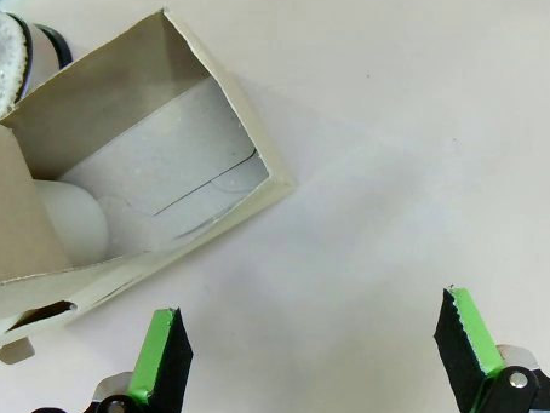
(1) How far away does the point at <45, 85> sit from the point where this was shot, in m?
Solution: The camera is 0.171 m from the point at <45, 85>.
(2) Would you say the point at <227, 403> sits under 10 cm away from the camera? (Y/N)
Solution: N.
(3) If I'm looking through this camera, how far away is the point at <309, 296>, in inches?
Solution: 9.4 in or so.
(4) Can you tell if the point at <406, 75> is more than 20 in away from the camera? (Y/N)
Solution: N.
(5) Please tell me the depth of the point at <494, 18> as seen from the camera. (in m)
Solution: 0.228 m or so.
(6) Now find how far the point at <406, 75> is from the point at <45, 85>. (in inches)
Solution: Around 7.5 in, point to point.
